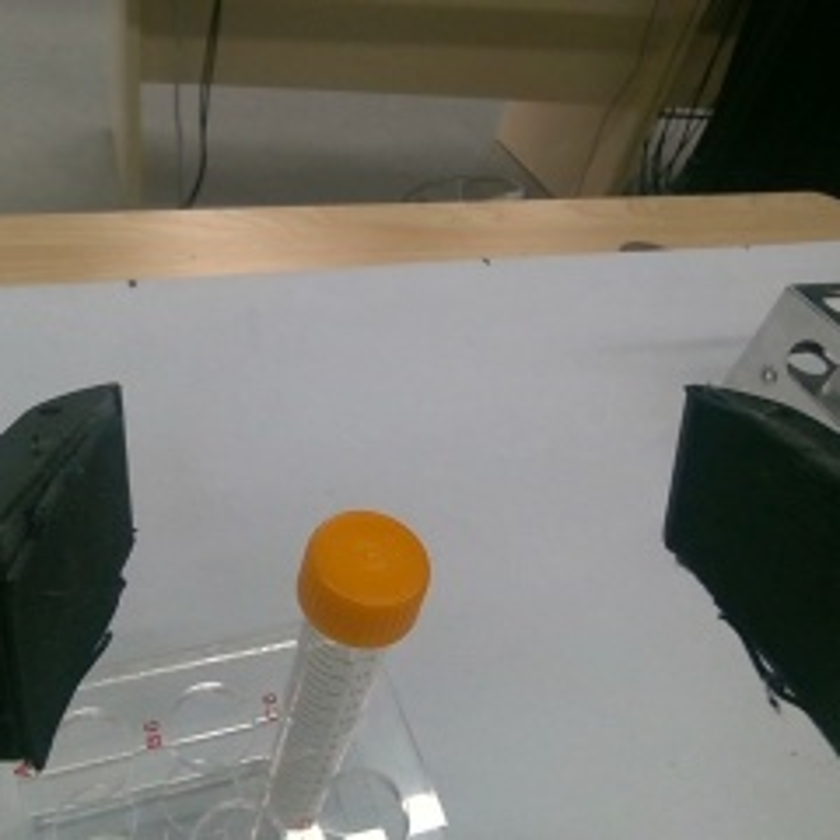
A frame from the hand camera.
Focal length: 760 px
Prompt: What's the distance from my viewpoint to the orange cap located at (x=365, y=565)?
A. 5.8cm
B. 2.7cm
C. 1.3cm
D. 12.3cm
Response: D. 12.3cm

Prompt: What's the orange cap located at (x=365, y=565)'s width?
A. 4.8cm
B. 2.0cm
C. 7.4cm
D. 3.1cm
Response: B. 2.0cm

